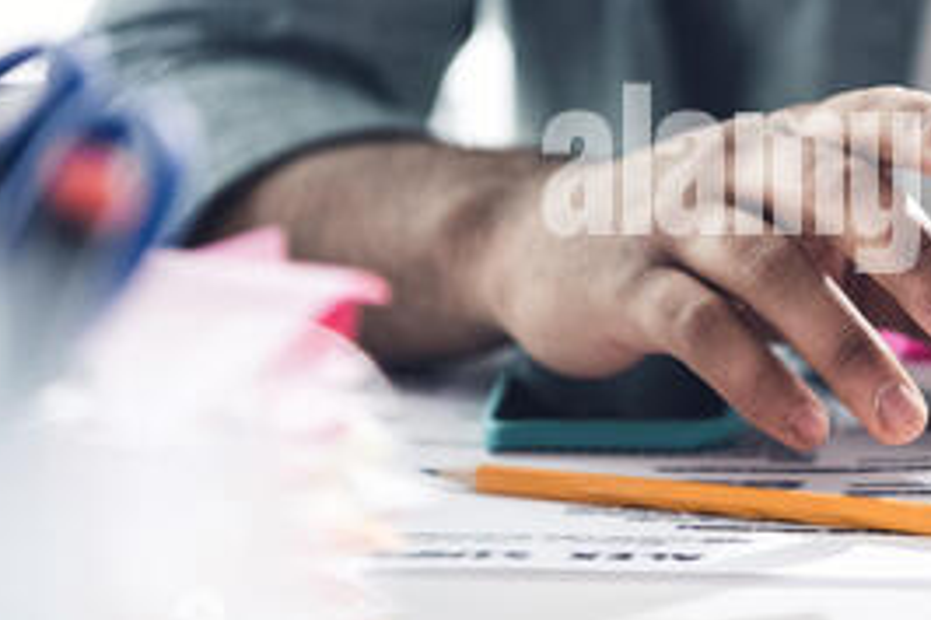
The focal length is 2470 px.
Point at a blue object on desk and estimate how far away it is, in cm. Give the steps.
Location: (607, 411)
Edge pixels: (488, 408), (740, 418)
Span in pixels = sqrt((740 - 488)^2 + (418 - 408)^2) = 252 px
Actual span: about 8.6 cm
Distance = focal length * actual span / span in pixels = 2470 * 8.6 / 252 = 84.3 cm
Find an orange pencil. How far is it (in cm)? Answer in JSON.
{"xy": [719, 499], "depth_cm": 74.4}
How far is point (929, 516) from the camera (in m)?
0.722
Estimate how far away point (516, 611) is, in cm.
66.0
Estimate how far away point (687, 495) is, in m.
0.747
